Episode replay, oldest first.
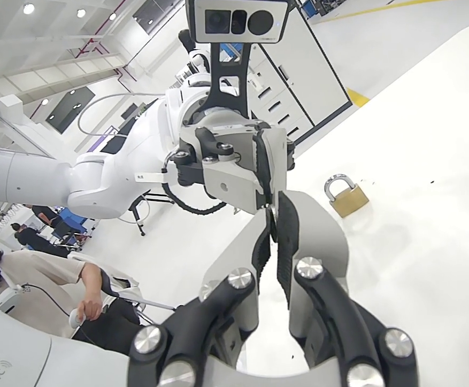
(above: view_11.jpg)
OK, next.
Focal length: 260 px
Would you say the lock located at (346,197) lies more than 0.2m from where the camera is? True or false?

true

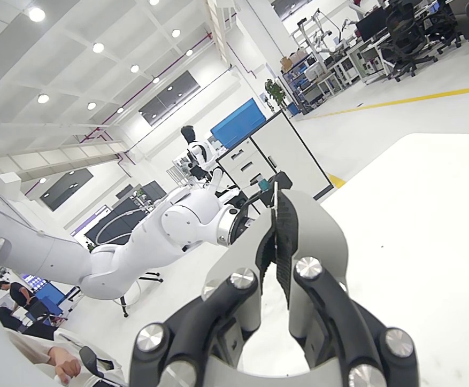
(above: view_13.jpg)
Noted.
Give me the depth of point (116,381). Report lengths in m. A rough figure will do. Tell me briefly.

The depth of point (116,381) is 1.4m.

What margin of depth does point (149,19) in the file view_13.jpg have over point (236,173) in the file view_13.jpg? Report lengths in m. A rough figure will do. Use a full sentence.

Along the depth axis, point (149,19) in the file view_13.jpg lies beyond point (236,173) in the file view_13.jpg by 2.7m.

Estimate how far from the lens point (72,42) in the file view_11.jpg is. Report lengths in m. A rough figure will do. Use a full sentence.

The estimated depth of point (72,42) in the file view_11.jpg from the camera is 5.7m.

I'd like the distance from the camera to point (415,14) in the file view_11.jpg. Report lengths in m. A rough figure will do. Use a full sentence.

Point (415,14) in the file view_11.jpg lies at roughly 2.6m from the camera.

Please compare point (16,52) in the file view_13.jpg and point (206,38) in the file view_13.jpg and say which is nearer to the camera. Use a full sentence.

Out of point (16,52) in the file view_13.jpg and point (206,38) in the file view_13.jpg, closest to the camera is point (16,52) in the file view_13.jpg.

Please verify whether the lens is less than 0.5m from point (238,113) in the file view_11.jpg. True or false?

true

